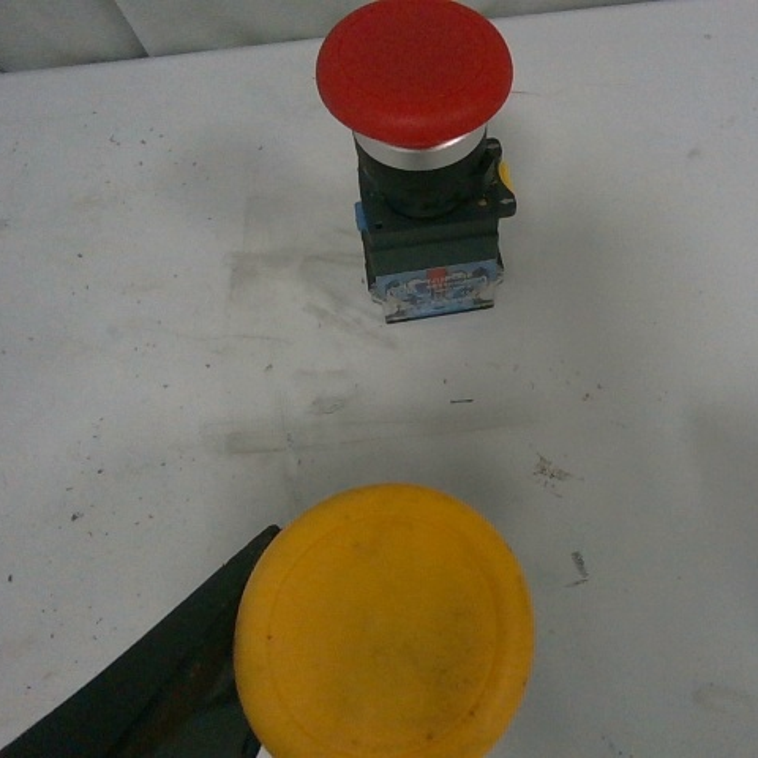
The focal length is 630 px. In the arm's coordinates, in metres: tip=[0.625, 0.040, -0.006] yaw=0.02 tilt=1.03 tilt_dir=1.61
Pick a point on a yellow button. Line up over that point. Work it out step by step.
Yellow button: at (384, 621)
Where the gripper would land: (504, 598)
Offset right in the picture ~ -0.017 m
Offset up in the picture ~ -0.018 m
Picture right, in the arm's axes = (cos(yaw), sin(yaw)) = (cos(0.02), sin(0.02)) = (1.000, 0.020)
Picture up, in the arm's axes = (-sin(yaw), cos(yaw)) = (-0.020, 1.000)
Move = offset right * picture right + offset up * picture up = -0.017 * (1.000, 0.020) + (-0.018) * (-0.020, 1.000) = (-0.017, -0.018) m
Goal = tip + move = (0.625, 0.040) + (-0.017, -0.018) = (0.608, 0.022) m
Length of the move = sqrt((-0.017)**2 + (-0.018)**2) = 0.025 m
Lined up before the move (within 0.02 m)? 0.025 >= 0.02, so no
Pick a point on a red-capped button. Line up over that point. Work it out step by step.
Red-capped button: at (416, 71)
Where the gripper would land: (504, 598)
Offset right in the picture ~ -0.019 m
Offset up in the picture ~ 0.083 m
Picture right, in the arm's axes = (cos(yaw), sin(yaw)) = (cos(0.02), sin(0.02)) = (1.000, 0.020)
Picture up, in the arm's axes = (-sin(yaw), cos(yaw)) = (-0.020, 1.000)
Move = offset right * picture right + offset up * picture up = -0.019 * (1.000, 0.020) + 0.083 * (-0.020, 1.000) = (-0.021, 0.083) m
Goal = tip + move = (0.625, 0.040) + (-0.021, 0.083) = (0.604, 0.123) m
Length of the move = sqrt((-0.021)**2 + 0.083**2) = 0.086 m
Lined up before the move (within 0.02 m)? 0.086 >= 0.02, so no
